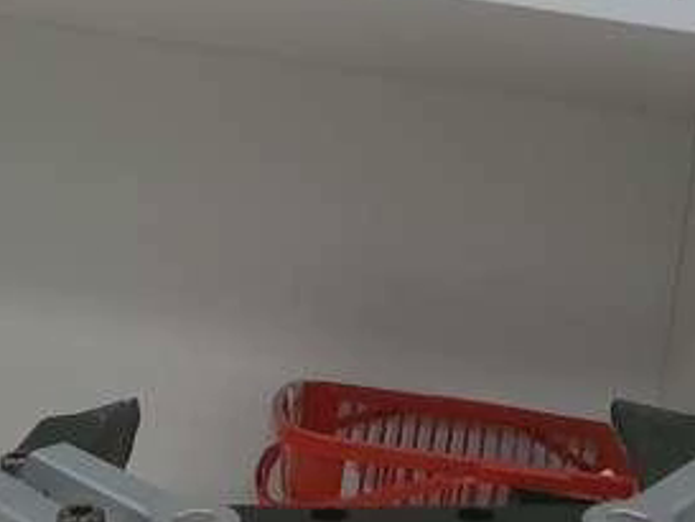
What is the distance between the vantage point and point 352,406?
2.195 feet

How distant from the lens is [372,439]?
0.671 meters

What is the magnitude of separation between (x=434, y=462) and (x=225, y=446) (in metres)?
0.226

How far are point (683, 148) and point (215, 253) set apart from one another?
12.83 inches

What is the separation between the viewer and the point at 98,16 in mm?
604

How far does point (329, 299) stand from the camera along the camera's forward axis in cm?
67.8

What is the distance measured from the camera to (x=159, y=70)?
2.194 feet

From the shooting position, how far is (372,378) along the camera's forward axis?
2.234 ft

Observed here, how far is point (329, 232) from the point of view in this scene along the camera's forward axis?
0.676m

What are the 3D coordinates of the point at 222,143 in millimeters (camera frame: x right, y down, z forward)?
(-85, -80, 672)

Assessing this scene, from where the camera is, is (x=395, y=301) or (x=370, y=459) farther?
(x=395, y=301)

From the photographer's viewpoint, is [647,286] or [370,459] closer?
[370,459]

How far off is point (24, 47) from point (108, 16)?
100mm

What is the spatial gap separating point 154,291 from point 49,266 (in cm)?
7.3

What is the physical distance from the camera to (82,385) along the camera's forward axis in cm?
67.8

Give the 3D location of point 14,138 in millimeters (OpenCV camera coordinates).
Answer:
(-227, -83, 669)

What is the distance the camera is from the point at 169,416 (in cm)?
67.9

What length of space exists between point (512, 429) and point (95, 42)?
15.06 inches

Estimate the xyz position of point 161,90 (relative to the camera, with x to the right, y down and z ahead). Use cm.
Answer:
(-12.6, -11.6, 67.0)

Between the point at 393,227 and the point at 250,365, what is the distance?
0.438 feet

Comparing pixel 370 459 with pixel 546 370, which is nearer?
pixel 370 459
